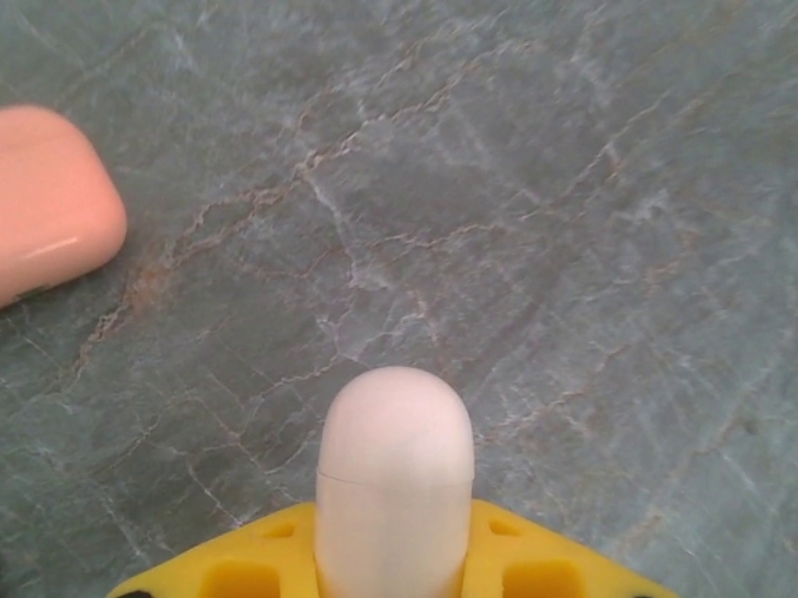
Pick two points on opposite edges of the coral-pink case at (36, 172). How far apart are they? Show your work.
Real size ≈ 4.6 cm
Edge pixels: (36, 107), (36, 287)
Size in the image = 287 - 107 = 180 px
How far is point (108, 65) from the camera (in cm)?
16.5
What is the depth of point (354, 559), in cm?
6.5
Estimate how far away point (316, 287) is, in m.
0.17
